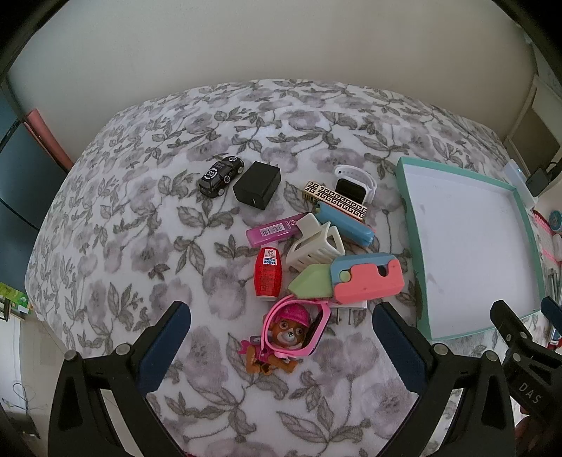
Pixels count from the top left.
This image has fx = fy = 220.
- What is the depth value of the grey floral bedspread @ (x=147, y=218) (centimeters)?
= 28
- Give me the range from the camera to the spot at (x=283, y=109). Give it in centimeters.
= 35
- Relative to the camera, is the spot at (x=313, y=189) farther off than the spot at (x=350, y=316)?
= yes
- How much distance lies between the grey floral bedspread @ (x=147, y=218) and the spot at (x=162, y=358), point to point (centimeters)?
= 27
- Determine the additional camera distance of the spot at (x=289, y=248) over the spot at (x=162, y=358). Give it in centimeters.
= 17
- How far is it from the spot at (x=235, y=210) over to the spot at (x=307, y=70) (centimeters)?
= 43
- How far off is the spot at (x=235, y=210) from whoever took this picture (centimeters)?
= 27
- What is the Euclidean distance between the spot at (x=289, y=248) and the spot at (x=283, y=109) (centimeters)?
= 28
